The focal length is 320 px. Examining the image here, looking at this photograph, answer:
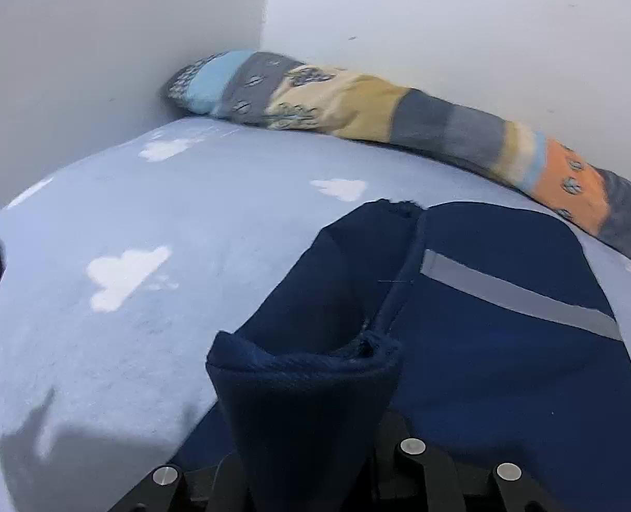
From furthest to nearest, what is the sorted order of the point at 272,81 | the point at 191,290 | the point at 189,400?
1. the point at 272,81
2. the point at 191,290
3. the point at 189,400

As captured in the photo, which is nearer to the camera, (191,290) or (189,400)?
(189,400)

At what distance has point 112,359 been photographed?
19.1 cm

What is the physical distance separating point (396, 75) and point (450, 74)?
0.575 feet

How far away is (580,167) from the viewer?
17.56 inches

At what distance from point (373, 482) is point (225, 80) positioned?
784 millimetres

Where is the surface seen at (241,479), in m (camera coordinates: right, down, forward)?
(-0.017, 0.048, 0.056)

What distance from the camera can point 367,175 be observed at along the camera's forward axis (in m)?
0.493

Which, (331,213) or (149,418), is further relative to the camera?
(331,213)

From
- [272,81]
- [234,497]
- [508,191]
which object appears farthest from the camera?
[272,81]

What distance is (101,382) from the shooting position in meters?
0.174

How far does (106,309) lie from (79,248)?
132 mm

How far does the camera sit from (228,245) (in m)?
0.312

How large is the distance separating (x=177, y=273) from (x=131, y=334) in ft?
0.250

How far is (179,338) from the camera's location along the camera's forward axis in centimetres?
21.5

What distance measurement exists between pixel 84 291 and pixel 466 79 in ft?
3.533

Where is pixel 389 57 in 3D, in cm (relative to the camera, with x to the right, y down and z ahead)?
(22.8, -66.1, 89.0)

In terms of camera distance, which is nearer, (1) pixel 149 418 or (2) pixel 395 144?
(1) pixel 149 418

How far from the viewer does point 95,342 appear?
0.202 metres

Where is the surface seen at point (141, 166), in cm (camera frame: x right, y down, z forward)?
(-31.2, -17.2, 50.7)

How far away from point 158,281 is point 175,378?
109 millimetres

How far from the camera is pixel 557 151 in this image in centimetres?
46.6

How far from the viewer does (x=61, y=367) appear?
0.177 metres
